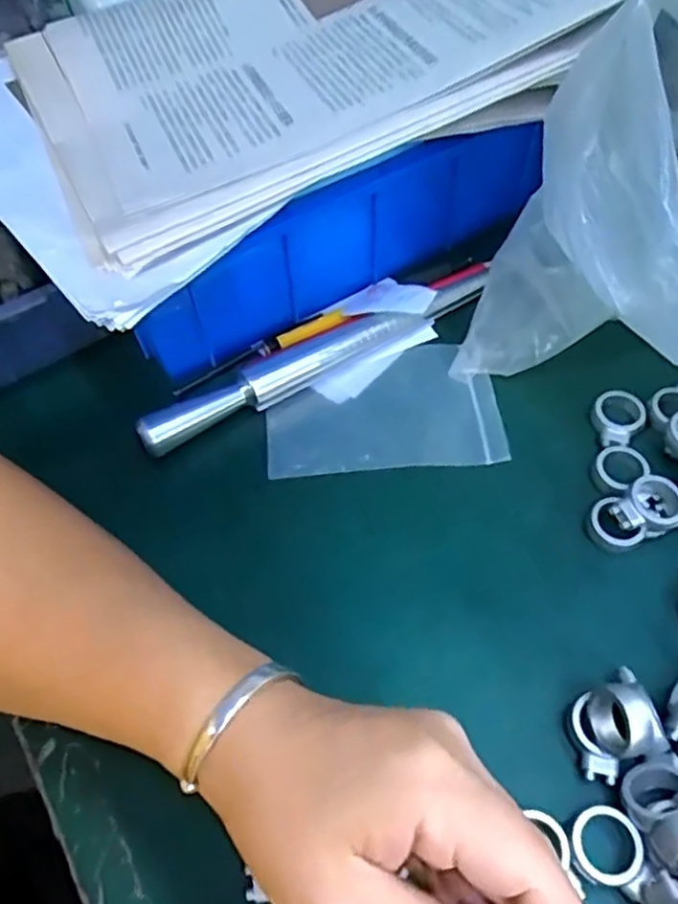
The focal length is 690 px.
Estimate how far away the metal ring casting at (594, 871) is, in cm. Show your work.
Edges: (607, 805), (607, 887)
Physical span ≈ 3.0 cm
Span in the image = 887 - 805 = 82 px
Distance = focal length * physical span / span in the image = 690 * 3.0 / 82 = 25.2 cm
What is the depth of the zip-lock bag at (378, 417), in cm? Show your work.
Edges: (266, 417), (497, 402)
Physical span ≈ 12.6 cm
Span in the image = sqrt((497 - 266)^2 + (417 - 402)^2) = 231 px
Distance = focal length * physical span / span in the image = 690 * 12.6 / 231 = 37.6 cm
